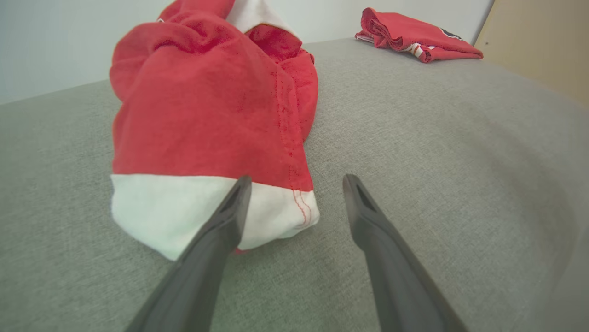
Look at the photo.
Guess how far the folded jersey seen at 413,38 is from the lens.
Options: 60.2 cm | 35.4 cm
35.4 cm
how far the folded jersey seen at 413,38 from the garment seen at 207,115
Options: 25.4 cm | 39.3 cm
39.3 cm
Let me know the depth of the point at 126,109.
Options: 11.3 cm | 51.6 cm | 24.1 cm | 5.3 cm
11.3 cm
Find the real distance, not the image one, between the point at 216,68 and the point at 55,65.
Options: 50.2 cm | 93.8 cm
50.2 cm
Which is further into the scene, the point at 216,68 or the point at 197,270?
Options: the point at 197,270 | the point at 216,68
the point at 216,68
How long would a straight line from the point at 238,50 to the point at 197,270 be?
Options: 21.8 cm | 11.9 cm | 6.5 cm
11.9 cm
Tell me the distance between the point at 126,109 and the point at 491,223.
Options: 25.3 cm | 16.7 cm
25.3 cm
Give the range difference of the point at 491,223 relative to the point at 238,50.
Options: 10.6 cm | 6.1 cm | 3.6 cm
3.6 cm
